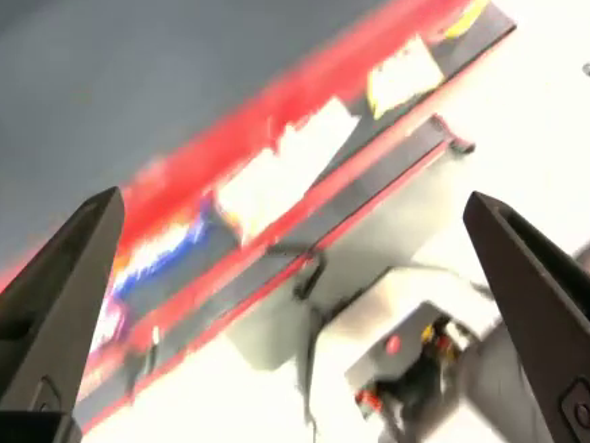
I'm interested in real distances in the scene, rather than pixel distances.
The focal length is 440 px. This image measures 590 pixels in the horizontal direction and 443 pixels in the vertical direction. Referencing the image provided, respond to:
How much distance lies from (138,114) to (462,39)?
27.90 inches

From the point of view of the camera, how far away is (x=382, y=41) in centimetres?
33.1

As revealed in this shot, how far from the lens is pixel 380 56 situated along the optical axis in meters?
0.339

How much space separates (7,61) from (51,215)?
11.8 cm

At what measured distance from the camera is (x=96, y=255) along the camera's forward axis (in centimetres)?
10.6

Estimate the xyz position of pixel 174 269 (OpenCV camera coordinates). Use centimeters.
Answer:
(-18.0, 7.2, 65.4)

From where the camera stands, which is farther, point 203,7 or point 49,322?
point 203,7

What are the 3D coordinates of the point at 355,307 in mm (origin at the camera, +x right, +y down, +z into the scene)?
(134, 192, 1003)

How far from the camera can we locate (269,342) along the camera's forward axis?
1.153 metres

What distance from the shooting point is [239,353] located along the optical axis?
3.718ft

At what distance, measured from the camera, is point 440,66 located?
2.604ft

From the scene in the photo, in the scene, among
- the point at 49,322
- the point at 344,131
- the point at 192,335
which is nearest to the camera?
the point at 49,322

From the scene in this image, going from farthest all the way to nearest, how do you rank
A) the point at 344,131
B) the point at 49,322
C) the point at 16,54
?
the point at 344,131 > the point at 16,54 > the point at 49,322

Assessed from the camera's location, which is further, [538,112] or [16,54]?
[538,112]

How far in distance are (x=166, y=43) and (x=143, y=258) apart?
1.314 feet

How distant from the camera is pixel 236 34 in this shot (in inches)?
11.84

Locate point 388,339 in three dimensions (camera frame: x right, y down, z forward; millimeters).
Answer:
(203, 261, 995)

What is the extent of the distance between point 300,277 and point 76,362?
110.6 centimetres

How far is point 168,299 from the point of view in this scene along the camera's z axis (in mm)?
647

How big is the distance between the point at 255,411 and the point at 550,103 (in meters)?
1.263

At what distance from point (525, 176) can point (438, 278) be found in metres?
0.556

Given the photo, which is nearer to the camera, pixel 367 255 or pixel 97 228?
pixel 97 228

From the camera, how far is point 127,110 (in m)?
0.280
